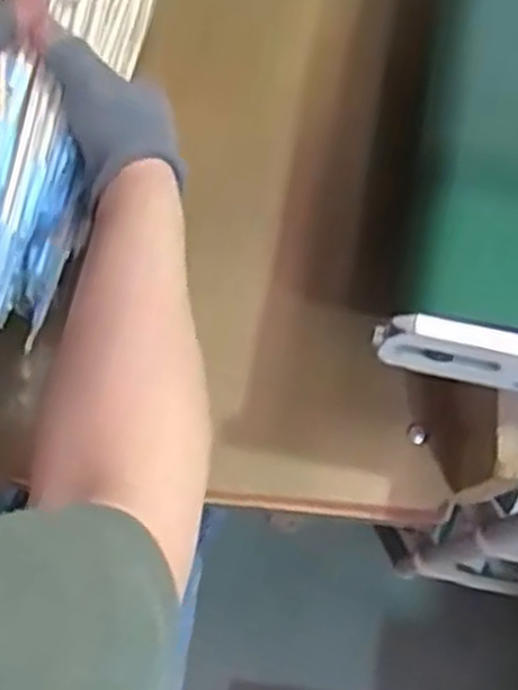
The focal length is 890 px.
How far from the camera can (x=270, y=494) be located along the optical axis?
526 mm

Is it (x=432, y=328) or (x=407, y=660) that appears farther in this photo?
(x=407, y=660)

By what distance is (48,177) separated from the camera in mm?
483

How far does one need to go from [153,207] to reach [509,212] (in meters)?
0.18

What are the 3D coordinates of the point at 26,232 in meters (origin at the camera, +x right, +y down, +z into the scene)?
(-0.123, -0.059, 0.469)

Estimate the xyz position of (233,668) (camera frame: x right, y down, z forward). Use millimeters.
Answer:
(-27, 352, 939)

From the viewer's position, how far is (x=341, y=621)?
38.67 inches

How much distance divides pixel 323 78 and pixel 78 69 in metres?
0.31

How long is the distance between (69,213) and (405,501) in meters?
0.26

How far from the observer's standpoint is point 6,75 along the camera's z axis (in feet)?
1.63

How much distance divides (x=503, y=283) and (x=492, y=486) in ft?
0.41

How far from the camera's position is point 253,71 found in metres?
0.76

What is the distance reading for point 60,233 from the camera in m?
0.49

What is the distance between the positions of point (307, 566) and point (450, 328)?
23.56 inches

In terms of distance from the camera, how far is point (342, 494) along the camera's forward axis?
52.6cm

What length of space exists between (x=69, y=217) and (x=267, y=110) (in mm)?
317

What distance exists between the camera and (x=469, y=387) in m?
0.50

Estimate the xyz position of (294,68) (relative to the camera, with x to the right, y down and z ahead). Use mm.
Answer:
(28, -227, 757)

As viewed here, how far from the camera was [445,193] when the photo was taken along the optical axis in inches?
19.17
